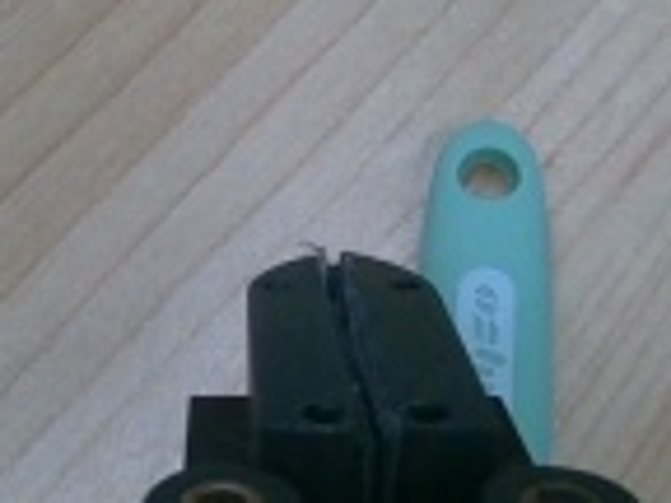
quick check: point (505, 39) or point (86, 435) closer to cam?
Point (86, 435) is the nearer one.
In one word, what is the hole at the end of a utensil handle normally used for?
Hanging
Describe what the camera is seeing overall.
A black two-fingered gripper reaches in from the bottom of the view, with its fingers nearly closed. Beside it, a rounded teal handle with a hole and a pale label lies on a light surface with a wood-grain pattern. The picture is rather blurry.
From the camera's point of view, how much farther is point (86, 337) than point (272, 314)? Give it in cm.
Point (86, 337) is farther by 4.0 cm.
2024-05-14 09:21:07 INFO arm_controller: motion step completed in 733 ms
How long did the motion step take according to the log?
733 ms
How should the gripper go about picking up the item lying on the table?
Open the fingers, line them up on either side of the handle, and close gently across its narrow width.
